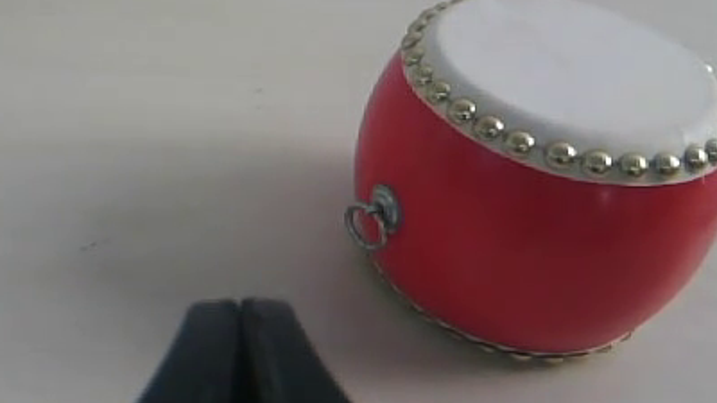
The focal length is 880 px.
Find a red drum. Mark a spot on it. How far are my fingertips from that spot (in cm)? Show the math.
Where the fingertips would meet: at (241, 363), depth ~ 12.0 cm
Red drum: at (545, 147), depth ~ 28.8 cm
Forward = object depth - fingertip depth = 28.8 - 12.0 = 16.8 cm
Right of the fingertips ~ 10.1 cm
Down from the fingertips ~ -2.6 cm
Total distance = sqrt(forward**2 + right**2 + down**2) = sqrt(16.8**2 + 10.1**2 + (-2.6)**2) = 19.8 cm
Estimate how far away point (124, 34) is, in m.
0.522
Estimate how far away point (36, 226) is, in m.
0.381
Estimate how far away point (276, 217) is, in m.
0.401
